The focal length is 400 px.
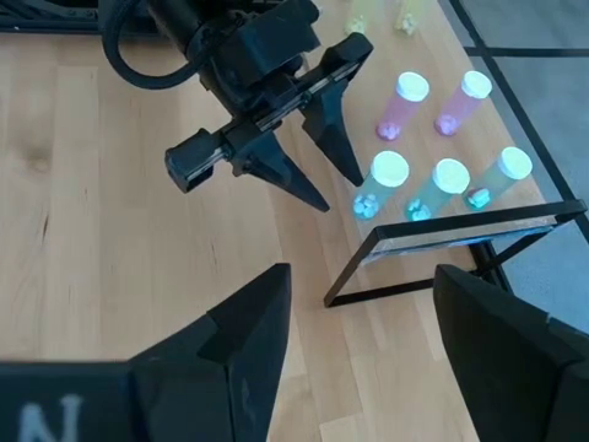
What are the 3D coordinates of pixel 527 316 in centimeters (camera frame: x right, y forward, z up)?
(4.4, 7.2, -1.8)

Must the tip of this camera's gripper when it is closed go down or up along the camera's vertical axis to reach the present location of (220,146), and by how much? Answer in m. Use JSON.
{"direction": "up", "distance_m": 0.070}

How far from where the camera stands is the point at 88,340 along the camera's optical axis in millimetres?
390

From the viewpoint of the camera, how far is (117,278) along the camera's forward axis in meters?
0.420

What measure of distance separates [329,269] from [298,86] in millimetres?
227

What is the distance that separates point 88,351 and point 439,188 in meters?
0.348

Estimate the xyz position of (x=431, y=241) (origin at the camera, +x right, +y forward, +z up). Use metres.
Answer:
(0.109, 0.308, -0.016)

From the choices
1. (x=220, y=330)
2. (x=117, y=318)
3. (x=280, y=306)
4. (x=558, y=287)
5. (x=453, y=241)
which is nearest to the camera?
(x=220, y=330)

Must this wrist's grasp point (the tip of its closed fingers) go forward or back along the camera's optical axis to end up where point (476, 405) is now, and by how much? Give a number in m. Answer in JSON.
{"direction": "back", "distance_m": 0.027}

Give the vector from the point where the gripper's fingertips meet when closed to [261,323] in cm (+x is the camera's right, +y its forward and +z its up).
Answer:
(-2.5, -3.1, -0.2)

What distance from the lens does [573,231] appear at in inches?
63.69

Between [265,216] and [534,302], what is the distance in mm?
1384

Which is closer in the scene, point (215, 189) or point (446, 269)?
point (446, 269)

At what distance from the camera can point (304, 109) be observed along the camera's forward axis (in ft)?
1.074

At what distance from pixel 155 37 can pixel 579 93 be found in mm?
2352

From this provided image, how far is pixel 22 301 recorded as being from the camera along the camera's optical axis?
39.7cm

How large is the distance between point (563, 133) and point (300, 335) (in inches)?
81.51

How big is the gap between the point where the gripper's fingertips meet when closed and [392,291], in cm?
36.9

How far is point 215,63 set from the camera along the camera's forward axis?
11.17 inches

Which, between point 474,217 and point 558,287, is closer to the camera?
point 474,217

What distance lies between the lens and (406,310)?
1.483ft

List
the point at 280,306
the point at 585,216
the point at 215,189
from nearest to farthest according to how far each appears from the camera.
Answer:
the point at 280,306 → the point at 215,189 → the point at 585,216

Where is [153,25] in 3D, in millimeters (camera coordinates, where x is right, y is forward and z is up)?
(-192, 555, 269)

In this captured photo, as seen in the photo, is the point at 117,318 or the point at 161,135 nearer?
the point at 117,318

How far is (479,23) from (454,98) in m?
2.304

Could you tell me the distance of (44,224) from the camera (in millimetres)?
434

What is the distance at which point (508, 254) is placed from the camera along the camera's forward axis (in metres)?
0.424
